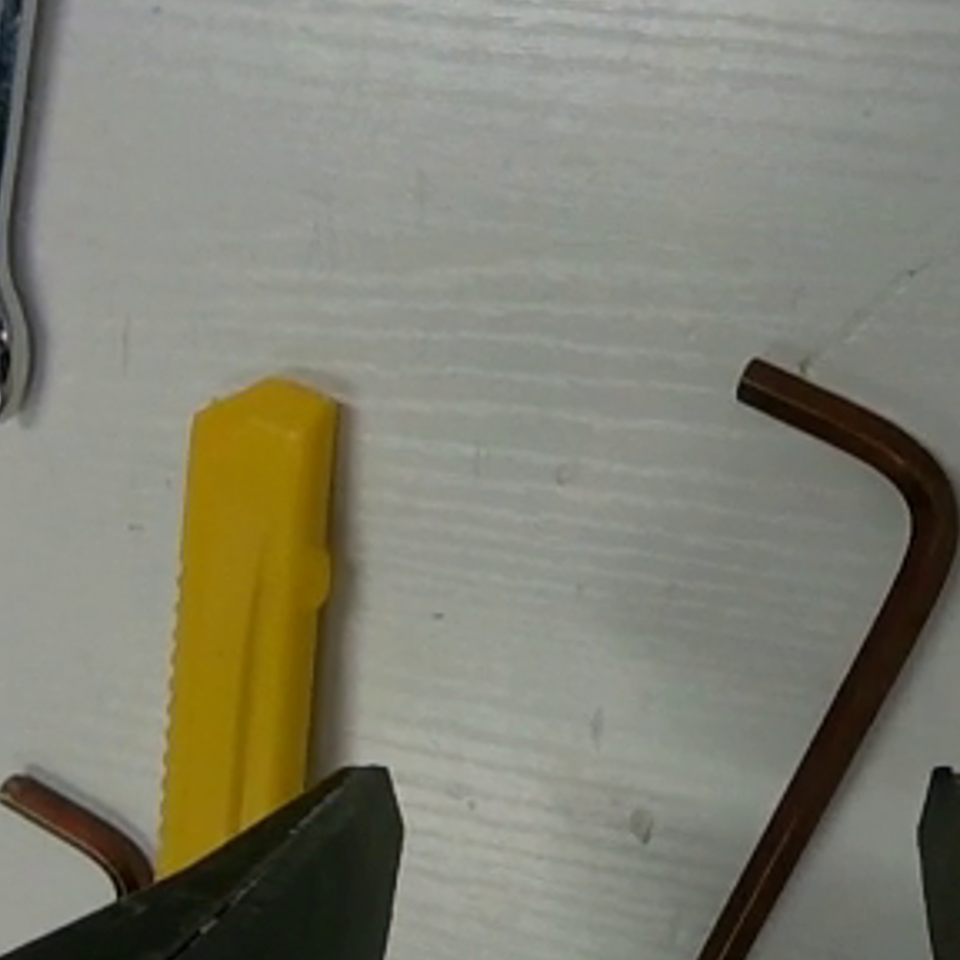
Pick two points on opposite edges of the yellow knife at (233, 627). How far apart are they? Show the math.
Actual size: about 2.2 cm
Edges: (176, 623), (323, 634)
Size in pixels = sqrt((323 - 176)^2 + (634 - 623)^2) = 147 px
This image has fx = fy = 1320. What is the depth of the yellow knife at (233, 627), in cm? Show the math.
Depth = focal length * actual size / size in pixels = 1320 * 2.2 / 147 = 19.8 cm
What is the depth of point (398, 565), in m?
0.187
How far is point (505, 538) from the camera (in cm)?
18.2
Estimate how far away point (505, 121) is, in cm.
17.0
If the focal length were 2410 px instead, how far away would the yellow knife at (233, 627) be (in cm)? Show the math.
Depth = focal length * actual size / size in pixels = 2410 * 2.2 / 147 = 36.1 cm
